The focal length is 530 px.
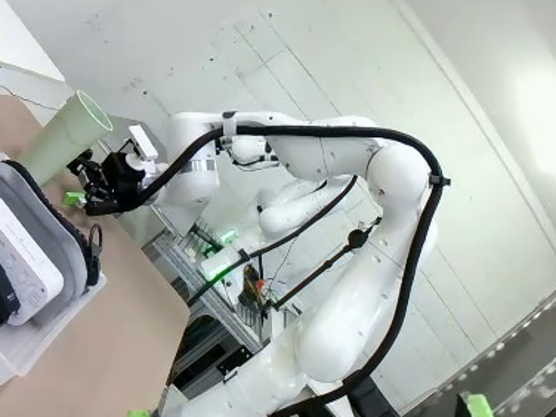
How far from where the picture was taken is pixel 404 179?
0.85 metres

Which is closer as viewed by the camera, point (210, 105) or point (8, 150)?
point (8, 150)

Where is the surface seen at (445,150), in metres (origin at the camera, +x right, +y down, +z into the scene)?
(1.180, -0.429, 3.635)

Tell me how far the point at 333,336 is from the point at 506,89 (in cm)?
280.9

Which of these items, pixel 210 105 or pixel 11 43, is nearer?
pixel 11 43

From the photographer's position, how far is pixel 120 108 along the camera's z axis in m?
3.74

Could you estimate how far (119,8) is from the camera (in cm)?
362.3

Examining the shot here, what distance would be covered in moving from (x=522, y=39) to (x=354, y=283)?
2.40 m

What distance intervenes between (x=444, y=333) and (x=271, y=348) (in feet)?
10.01

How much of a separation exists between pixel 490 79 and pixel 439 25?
1.640 feet

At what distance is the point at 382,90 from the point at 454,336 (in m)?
1.85

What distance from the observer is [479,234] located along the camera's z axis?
3654 millimetres

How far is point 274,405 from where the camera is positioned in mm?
923

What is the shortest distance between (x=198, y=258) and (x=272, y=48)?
6.741 feet

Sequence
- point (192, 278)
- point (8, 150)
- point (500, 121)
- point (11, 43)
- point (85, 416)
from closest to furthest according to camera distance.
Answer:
point (85, 416), point (8, 150), point (11, 43), point (192, 278), point (500, 121)

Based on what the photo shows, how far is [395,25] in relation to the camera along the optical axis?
11.882ft

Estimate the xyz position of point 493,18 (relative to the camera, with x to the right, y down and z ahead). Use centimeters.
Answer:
(122.9, -112.5, 279.9)

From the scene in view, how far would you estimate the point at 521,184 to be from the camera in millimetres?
3607

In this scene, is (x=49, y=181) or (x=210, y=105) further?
(x=210, y=105)

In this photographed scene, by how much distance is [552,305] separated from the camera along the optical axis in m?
3.73

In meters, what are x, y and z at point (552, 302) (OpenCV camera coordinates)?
(2.120, 0.678, 3.699)

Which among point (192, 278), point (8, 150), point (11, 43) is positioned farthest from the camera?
point (192, 278)

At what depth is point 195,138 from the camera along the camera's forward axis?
3.173 feet
